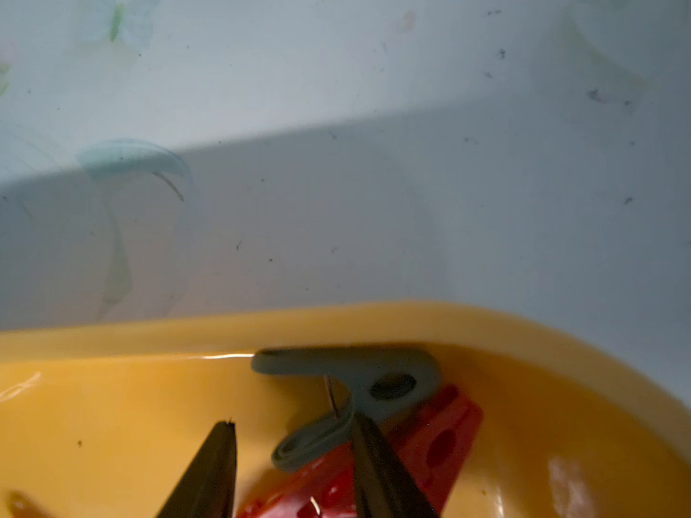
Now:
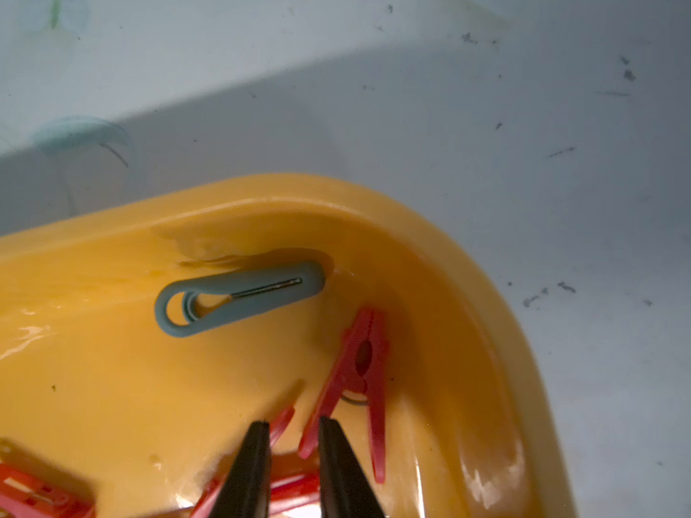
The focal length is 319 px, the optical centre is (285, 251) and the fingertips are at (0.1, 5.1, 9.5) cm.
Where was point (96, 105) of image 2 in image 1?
[153, 129]
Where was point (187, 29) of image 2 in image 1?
[262, 56]
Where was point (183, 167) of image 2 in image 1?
[246, 209]
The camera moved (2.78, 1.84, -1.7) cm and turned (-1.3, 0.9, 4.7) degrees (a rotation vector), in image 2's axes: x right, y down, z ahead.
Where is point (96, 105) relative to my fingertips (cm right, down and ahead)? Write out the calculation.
Match in image 1: (153, 129)
Lens distortion: small
Corrected for the turn = (153, 129) rotated by (1.3, -0.9, -4.7) degrees = (136, 131)
Shift in x = 136 - 96 = 40 px
Pixels from centre = 136 - 285 = -149 px
Depth = (focal length * move right - pixels from centre * move ahead) / shift = (319 * 2.78 - (-149) * (-1.7)) / 40 = (886.82 - 253.3) / 40 = 633.52 / 40 = 15.8 cm
Right of the camera ~ -9.4 cm
Down from the camera ~ -6.8 cm
Offset = (right, down, depth) - fingertips = (-9.4, -6.8, 15.8) - (0.1, 5.1, 9.5) = (-9.5, -11.9, 6.3) cm
Between the fingers? no
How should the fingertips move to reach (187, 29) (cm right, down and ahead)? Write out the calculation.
Match in image 1: (262, 56)
Lens distortion: small
Corrected for the turn = (262, 56) rotated by (1.3, -0.9, -4.7) degrees = (240, 48)
Shift in x = 240 - 187 = 53 px
Pixels from centre = 240 - 285 = -45 px
Depth = (focal length * move right - pixels from centre * move ahead) / shift = (319 * 2.78 - (-45) * (-1.7)) / 53 = (886.82 - 76.5) / 53 = 810.32 / 53 = 15.3 cm
Right of the camera ~ -4.7 cm
Down from the camera ~ -10.0 cm
Offset = (right, down, depth) - fingertips = (-4.7, -10.0, 15.3) - (0.1, 5.1, 9.5) = (-4.8, -15.1, 5.8) cm
Between the fingers? no
